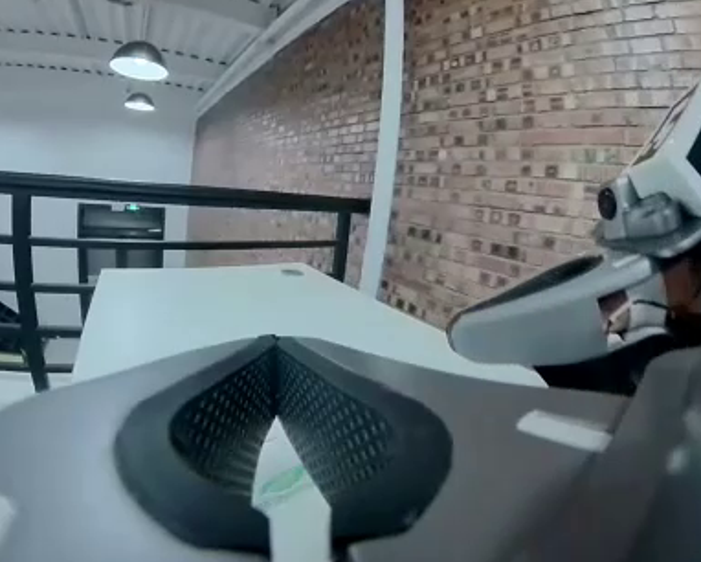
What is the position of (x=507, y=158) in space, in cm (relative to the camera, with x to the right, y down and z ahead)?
(64.1, -43.6, 100.2)

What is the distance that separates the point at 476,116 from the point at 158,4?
9.736ft

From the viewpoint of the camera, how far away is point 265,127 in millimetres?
2443

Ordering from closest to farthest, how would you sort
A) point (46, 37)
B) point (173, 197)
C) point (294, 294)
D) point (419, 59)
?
point (294, 294) < point (173, 197) < point (419, 59) < point (46, 37)

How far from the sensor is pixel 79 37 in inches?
67.74

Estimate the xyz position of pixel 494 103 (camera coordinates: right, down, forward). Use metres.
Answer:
(0.637, -0.674, 0.976)

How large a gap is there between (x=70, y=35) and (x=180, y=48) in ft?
6.032

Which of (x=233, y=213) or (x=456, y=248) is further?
(x=233, y=213)

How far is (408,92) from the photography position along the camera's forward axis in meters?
1.242

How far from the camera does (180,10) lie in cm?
149.2

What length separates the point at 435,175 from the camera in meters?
1.242

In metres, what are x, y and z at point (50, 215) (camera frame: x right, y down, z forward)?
(-5.971, -0.914, 3.443)

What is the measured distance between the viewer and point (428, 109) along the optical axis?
1190 mm

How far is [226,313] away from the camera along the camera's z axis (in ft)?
1.654

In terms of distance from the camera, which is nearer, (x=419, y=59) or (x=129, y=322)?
(x=129, y=322)

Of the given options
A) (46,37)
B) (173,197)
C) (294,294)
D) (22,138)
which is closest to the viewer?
(294,294)

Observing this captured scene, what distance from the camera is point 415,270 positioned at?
1396 millimetres

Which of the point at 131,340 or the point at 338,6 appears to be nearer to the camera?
the point at 131,340

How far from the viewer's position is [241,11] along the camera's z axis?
1.824 meters

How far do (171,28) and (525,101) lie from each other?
4227mm

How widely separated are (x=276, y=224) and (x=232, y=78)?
8.614 feet

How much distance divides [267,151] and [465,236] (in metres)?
2.100

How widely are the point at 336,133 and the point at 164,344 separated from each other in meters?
1.731
